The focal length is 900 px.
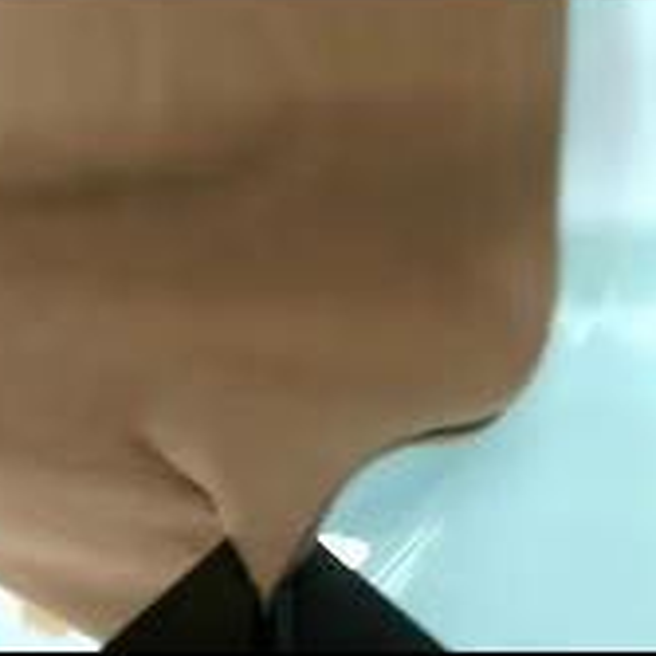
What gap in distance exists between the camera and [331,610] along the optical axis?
0.14 meters

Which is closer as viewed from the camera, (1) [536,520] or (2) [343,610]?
(2) [343,610]

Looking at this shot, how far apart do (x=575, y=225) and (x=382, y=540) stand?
10.6cm

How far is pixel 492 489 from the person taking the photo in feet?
0.77

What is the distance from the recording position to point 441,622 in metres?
0.26

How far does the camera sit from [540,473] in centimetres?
22.7

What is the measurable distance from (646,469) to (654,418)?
0.043ft

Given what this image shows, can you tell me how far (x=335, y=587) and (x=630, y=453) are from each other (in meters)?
0.09

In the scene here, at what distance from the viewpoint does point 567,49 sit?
19.0 cm

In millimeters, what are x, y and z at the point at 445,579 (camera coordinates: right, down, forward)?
(33, 70, 251)

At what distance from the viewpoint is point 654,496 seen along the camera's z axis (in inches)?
8.42

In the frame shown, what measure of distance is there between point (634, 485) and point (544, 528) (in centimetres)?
2.7

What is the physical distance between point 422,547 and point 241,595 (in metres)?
0.11

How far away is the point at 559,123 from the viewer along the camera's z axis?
0.20 m

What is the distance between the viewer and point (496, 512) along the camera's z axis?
23.7 centimetres

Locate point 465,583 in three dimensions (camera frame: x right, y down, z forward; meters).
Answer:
(0.038, 0.071, 0.249)

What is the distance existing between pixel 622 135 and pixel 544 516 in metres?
0.10

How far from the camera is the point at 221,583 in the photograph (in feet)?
0.50

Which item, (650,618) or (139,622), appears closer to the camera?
(139,622)

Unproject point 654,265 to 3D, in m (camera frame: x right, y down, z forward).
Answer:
(0.068, -0.013, 0.197)

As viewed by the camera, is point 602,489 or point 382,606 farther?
point 602,489
